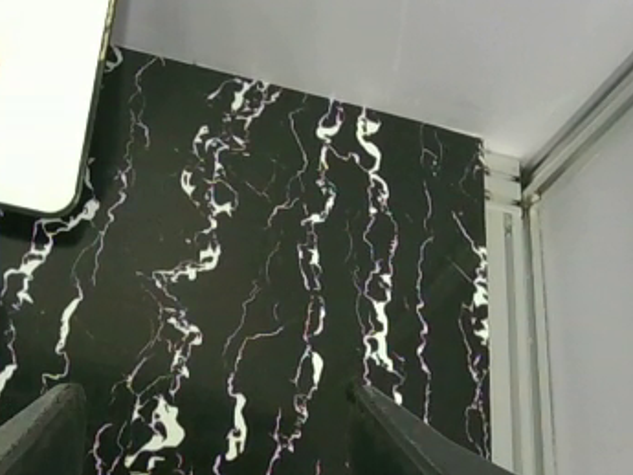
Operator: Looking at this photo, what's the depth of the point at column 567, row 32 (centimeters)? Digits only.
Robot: 64.7
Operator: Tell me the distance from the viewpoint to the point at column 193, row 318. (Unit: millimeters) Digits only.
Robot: 561
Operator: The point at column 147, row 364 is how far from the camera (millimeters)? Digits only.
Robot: 530
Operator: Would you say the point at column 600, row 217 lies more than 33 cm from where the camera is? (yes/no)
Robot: yes
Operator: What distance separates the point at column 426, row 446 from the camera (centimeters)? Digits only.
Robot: 10.8
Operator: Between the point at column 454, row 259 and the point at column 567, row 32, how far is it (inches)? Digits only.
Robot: 8.2
